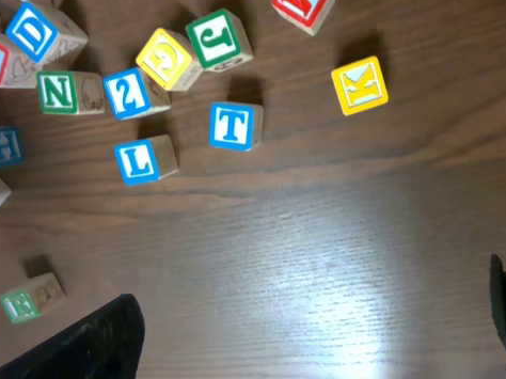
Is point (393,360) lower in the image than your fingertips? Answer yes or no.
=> yes
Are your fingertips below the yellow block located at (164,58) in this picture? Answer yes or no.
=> yes
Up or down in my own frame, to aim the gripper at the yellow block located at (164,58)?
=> up
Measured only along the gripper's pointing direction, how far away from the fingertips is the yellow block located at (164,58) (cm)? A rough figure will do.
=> 17 cm
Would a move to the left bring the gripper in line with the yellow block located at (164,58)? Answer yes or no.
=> yes
